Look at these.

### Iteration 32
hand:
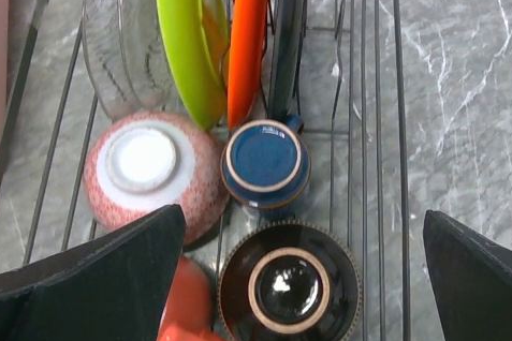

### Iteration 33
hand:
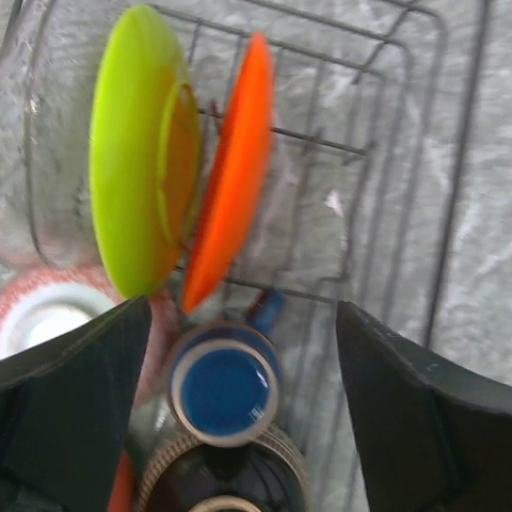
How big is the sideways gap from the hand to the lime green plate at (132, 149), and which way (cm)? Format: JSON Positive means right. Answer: {"right_cm": -4.6}
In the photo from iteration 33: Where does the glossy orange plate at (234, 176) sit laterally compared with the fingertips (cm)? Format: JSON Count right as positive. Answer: {"right_cm": -0.4}
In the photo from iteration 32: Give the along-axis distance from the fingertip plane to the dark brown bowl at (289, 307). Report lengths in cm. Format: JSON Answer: {"value_cm": 2.1}
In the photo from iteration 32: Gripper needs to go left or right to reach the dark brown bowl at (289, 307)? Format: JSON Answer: {"value": "left"}
